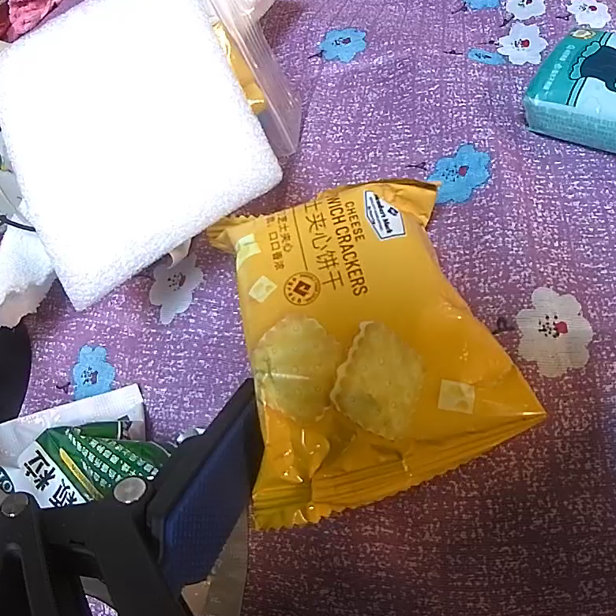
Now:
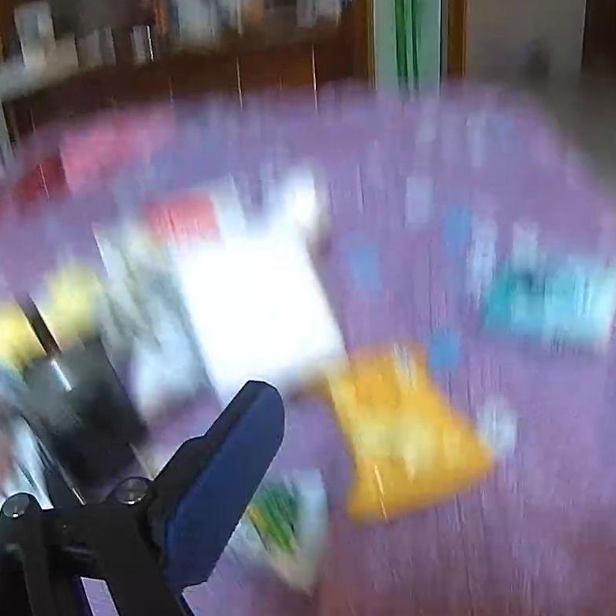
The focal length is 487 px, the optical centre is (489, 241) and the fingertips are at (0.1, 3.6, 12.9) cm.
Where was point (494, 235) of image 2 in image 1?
[540, 14]
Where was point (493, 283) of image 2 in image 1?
[542, 78]
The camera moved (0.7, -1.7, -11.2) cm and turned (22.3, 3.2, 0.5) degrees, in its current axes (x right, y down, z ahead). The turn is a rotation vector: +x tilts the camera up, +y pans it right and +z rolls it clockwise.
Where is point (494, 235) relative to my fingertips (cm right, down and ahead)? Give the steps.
In image 1: (540, 14)
Lens distortion: too large to triangulate
Estimated depth ~ 34.5 cm
Right of the camera = (x - centre x) * depth / focal length = (494 - 489) * 34.5 / 487 = 0.4 cm
Down from the camera = (y - centre y) * depth / focal length = (235 - 241) * 34.5 / 487 = -0.4 cm
From the fingertips = (right, down, depth) - fingertips = (0.4, -0.4, 34.5) - (0.1, 3.6, 12.9) = (0.3, -4.0, 21.6) cm
Between the fingers? no
